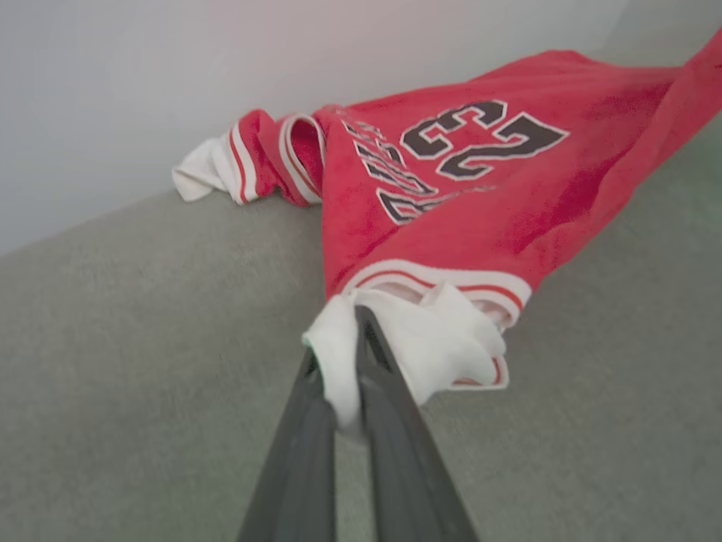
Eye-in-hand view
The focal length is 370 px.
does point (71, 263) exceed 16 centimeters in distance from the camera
Yes.
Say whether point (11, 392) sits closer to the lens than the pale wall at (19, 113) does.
Yes.
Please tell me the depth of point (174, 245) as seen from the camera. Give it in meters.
0.252 meters.
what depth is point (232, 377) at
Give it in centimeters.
21.0 centimeters.
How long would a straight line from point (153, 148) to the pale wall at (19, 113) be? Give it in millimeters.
110 millimeters.
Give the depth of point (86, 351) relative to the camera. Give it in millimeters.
217 millimeters.
